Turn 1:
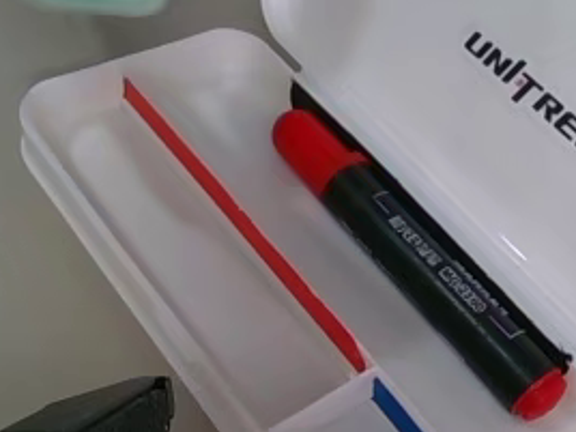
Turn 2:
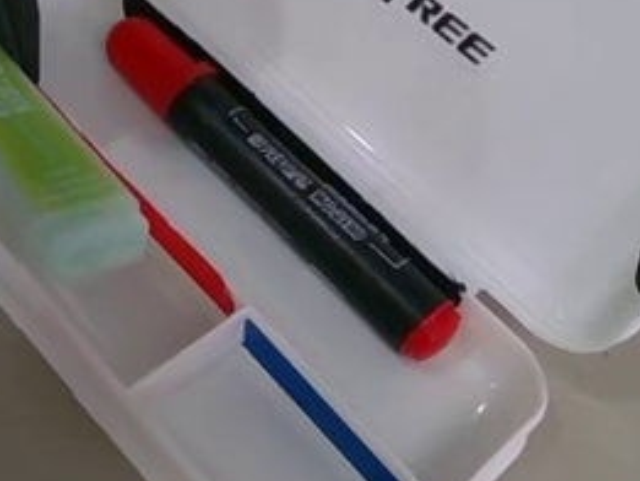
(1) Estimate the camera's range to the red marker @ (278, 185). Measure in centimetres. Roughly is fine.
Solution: approx. 26 cm
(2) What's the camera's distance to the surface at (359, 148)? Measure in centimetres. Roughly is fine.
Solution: approx. 28 cm
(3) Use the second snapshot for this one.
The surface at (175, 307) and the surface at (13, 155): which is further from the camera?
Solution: the surface at (175, 307)
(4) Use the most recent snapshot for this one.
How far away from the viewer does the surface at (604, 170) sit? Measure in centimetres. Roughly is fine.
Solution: approx. 25 cm
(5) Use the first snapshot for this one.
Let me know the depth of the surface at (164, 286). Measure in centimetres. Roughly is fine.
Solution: approx. 26 cm
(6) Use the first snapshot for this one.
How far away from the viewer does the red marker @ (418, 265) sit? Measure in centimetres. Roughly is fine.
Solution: approx. 26 cm
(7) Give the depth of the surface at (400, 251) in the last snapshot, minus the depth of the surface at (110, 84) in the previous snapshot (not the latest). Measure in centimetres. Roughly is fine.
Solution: -4 cm
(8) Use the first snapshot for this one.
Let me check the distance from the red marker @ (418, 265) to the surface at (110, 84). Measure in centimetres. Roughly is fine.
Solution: approx. 12 cm
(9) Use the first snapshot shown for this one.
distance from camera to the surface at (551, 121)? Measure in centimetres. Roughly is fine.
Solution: approx. 26 cm
